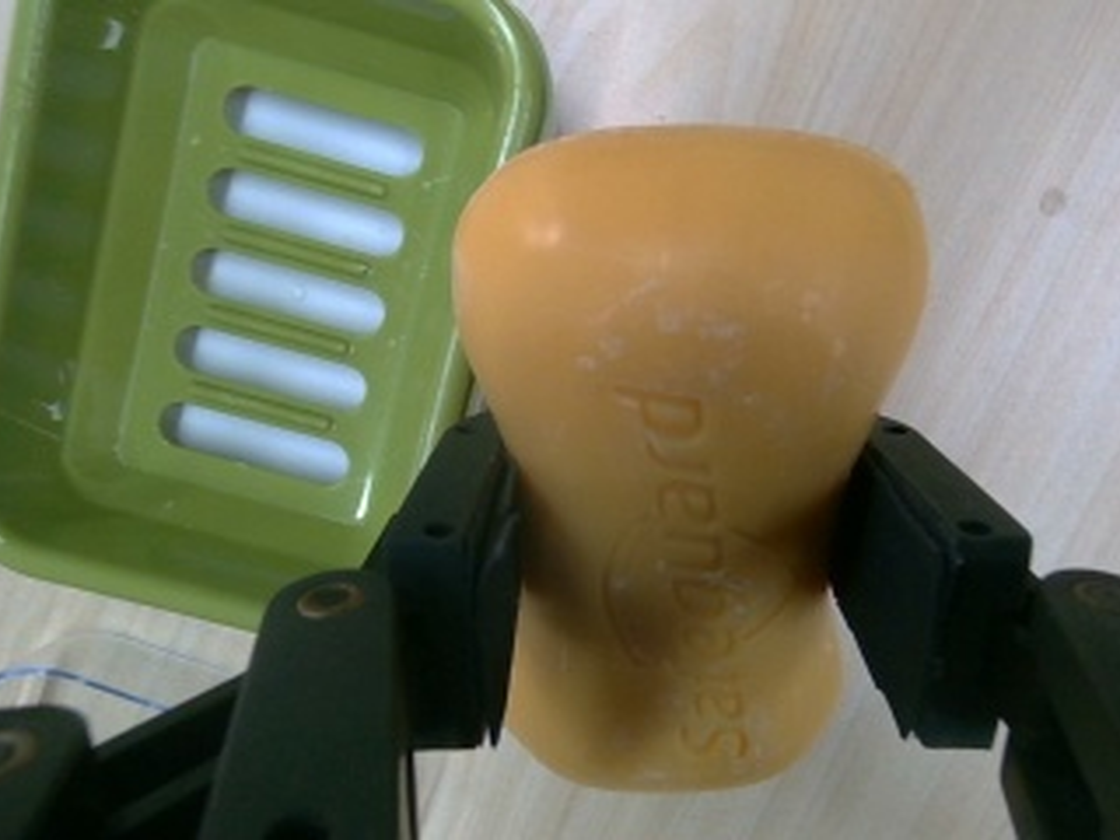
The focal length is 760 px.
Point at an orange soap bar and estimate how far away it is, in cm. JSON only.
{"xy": [691, 260], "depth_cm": 6.6}
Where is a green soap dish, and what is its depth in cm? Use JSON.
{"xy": [211, 376], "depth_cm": 16.7}
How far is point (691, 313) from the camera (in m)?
0.07
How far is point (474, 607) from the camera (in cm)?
7.0
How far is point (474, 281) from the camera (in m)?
0.07
